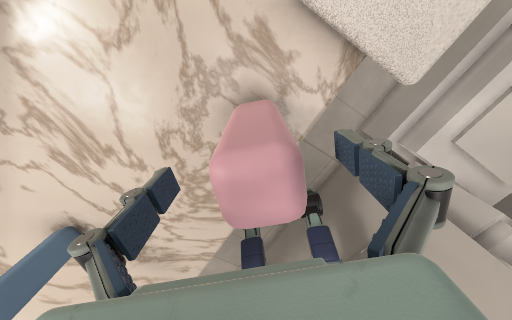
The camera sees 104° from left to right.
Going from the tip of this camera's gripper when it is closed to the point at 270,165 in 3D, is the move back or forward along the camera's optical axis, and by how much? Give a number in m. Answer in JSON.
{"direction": "back", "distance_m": 0.050}

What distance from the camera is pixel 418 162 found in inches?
39.86

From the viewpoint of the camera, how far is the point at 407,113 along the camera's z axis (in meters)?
0.93

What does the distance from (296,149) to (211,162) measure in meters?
0.06

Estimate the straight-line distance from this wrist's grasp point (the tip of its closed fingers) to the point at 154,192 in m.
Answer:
0.08

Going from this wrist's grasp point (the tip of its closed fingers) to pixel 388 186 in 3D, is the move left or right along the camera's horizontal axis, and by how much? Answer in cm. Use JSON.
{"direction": "right", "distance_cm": 6.8}

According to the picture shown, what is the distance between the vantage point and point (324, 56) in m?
0.27

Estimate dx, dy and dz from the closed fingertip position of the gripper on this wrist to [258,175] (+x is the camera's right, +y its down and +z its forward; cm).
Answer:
(0.5, 0.8, -4.8)

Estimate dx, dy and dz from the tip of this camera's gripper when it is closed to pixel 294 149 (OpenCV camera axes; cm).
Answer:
(2.7, -0.8, -4.5)

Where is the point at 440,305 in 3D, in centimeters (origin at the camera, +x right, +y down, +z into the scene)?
(3.0, 2.4, 3.2)

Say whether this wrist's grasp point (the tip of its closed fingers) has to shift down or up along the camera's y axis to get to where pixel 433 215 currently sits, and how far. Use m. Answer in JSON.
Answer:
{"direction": "down", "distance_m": 0.020}

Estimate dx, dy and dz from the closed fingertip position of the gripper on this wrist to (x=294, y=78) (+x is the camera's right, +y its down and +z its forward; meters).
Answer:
(0.058, -0.117, 0.113)

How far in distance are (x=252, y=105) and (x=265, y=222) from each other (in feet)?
0.53

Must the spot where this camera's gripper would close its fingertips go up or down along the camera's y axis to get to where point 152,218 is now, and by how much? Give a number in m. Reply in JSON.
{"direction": "down", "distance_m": 0.038}

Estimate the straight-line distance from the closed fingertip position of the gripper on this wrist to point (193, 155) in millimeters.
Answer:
193

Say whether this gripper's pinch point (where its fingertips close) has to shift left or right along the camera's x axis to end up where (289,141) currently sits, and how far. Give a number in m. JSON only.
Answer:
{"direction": "right", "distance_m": 0.025}

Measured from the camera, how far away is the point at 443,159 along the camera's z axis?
0.86 metres

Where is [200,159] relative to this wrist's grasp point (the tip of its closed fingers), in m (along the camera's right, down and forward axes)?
(-0.091, -0.003, 0.167)

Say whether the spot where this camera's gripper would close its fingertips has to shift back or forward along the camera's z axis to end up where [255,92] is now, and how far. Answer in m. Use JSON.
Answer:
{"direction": "forward", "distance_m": 0.121}

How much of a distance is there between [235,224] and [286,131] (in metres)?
0.08
